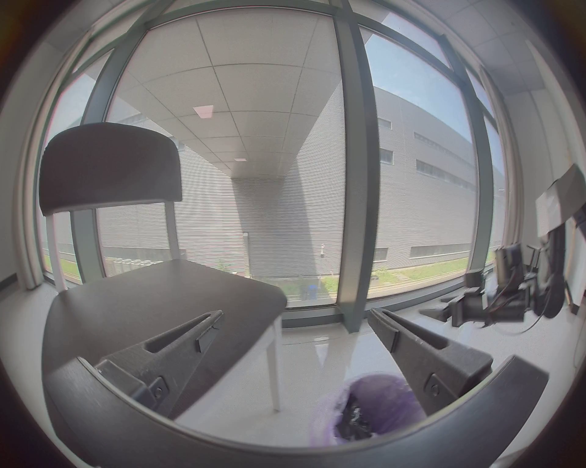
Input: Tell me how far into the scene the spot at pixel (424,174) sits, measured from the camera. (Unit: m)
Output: About 0.751 m from the camera.
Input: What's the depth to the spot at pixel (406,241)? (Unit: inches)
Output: Depth: 31.5 in.
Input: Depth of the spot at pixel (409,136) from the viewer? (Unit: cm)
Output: The camera is 69.9 cm from the spot at pixel (409,136).
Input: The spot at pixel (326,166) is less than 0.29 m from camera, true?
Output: no
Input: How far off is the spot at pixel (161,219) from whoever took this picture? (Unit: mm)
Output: Around 595 mm.
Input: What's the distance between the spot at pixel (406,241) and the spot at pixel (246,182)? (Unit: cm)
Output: That's roughly 90.7 cm.
